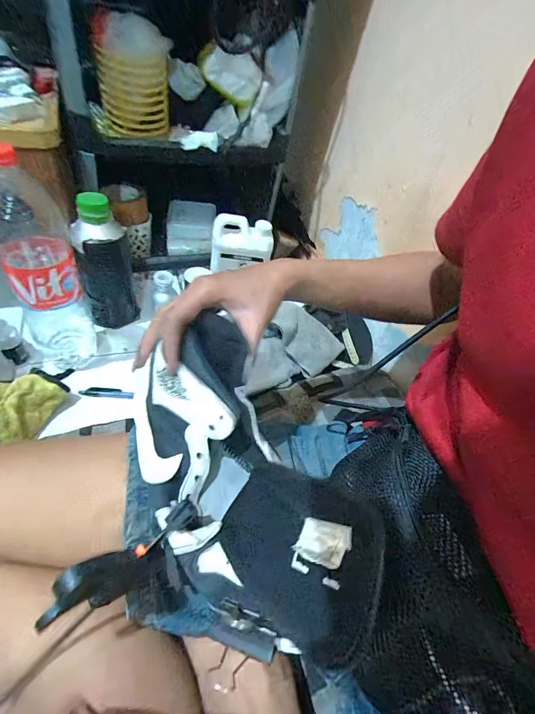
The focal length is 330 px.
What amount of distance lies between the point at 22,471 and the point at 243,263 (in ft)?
1.798

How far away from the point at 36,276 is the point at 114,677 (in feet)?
1.403

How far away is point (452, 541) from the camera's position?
0.242 m

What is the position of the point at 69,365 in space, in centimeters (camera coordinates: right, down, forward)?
(-33.5, 1.4, 56.5)

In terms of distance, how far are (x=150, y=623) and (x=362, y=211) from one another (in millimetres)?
705

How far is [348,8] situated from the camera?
666 millimetres

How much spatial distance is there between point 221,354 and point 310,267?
135 mm

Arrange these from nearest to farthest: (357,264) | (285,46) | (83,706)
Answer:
(83,706), (357,264), (285,46)

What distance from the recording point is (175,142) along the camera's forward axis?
0.606m

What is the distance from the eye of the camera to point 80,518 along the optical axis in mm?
268

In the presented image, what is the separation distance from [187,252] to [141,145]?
25.9 cm

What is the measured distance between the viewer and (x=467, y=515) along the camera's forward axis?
247mm

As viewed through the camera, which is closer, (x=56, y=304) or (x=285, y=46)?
(x=56, y=304)

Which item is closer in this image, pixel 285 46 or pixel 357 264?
pixel 357 264

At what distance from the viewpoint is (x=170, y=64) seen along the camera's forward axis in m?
0.568

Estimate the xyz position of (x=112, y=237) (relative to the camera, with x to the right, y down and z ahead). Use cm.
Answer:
(-24.8, -19.2, 53.4)

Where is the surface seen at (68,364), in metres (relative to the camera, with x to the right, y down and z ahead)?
(-0.336, 0.012, 0.564)

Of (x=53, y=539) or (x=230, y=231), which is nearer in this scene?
(x=53, y=539)

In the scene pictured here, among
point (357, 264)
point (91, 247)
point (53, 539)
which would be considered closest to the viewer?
point (53, 539)

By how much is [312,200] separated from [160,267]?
0.398 m

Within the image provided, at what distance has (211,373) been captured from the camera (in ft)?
0.938

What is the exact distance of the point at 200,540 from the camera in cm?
24.3

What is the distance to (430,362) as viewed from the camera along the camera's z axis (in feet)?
0.997
